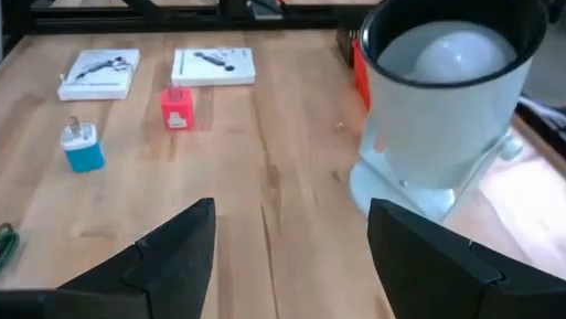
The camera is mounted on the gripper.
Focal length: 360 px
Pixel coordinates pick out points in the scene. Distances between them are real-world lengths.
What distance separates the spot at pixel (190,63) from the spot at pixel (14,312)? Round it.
52 centimetres.
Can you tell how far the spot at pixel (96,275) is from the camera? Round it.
6 centimetres.
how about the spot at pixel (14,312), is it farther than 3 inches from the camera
No.
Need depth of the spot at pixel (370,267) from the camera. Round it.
31 centimetres.
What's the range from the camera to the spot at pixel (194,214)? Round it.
9 centimetres.
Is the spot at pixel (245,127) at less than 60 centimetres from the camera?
Yes.
